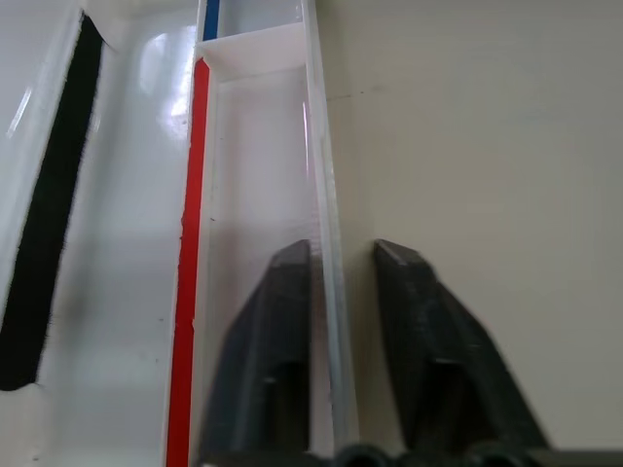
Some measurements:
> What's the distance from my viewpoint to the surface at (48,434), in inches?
3.8 in.
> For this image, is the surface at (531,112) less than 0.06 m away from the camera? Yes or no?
No.
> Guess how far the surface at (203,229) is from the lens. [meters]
It's roughly 0.110 m from the lens.
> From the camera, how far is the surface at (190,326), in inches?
The depth is 3.8 in.
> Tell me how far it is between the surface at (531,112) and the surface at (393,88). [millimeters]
41 mm or so.
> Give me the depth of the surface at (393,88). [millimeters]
Its depth is about 122 mm.
